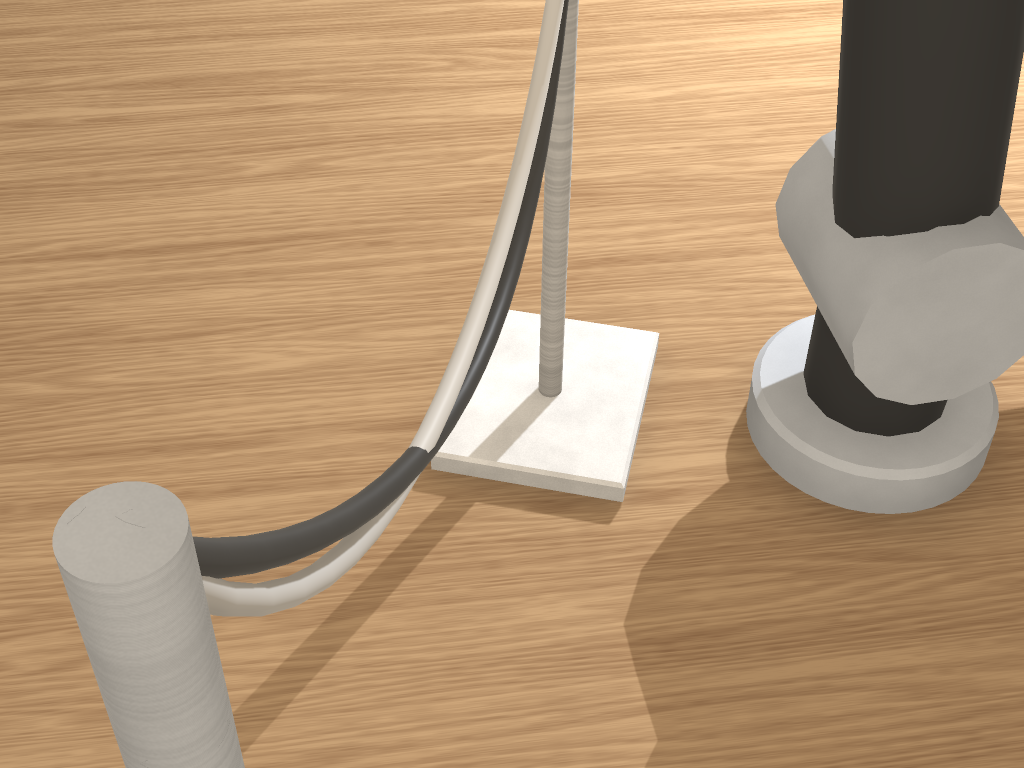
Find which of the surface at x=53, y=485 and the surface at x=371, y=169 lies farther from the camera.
the surface at x=371, y=169
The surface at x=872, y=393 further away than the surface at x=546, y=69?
yep
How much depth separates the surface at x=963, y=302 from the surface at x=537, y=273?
about 237 mm
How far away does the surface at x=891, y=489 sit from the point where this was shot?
about 766 mm
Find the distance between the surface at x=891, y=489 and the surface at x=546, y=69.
about 301 mm
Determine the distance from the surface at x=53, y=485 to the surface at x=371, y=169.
about 335 mm
